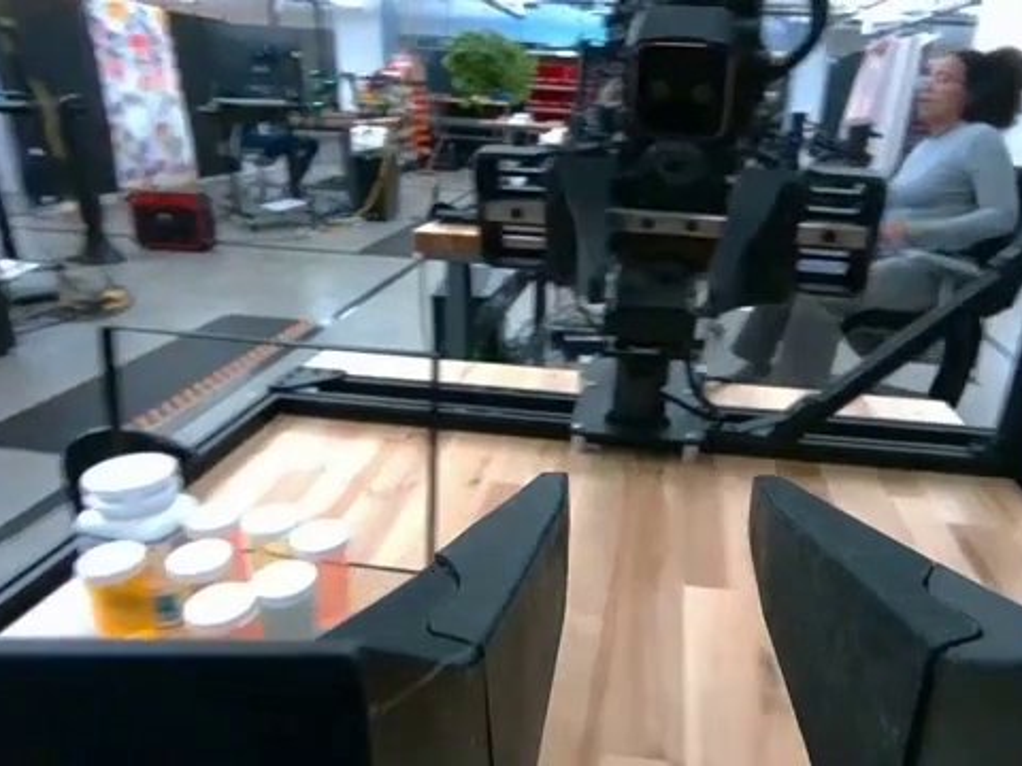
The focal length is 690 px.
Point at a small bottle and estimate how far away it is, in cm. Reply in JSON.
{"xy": [286, 581], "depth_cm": 31.7}
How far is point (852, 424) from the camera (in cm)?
69.6
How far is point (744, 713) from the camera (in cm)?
39.4
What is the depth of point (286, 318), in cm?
333.0
